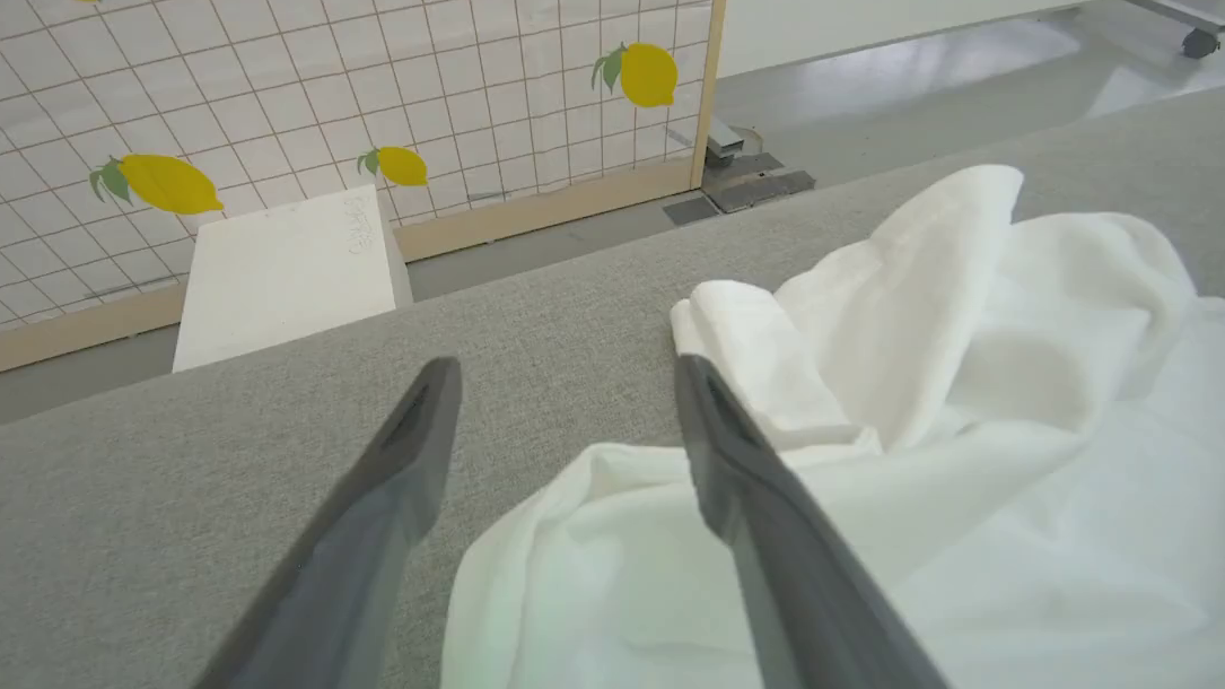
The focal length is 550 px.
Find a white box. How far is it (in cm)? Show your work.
Pixel: (288, 271)
Edge pixels: (184, 301), (394, 238)
Size in the image = √((394 - 184)² + (301 - 238)²) = 219 px
Actual size ≈ 23.7 cm
Depth = focal length × actual size / size in the image = 550 × 23.7 / 219 = 59.5 cm
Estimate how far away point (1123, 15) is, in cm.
121.3
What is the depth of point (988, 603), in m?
0.14
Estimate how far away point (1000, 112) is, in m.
1.01
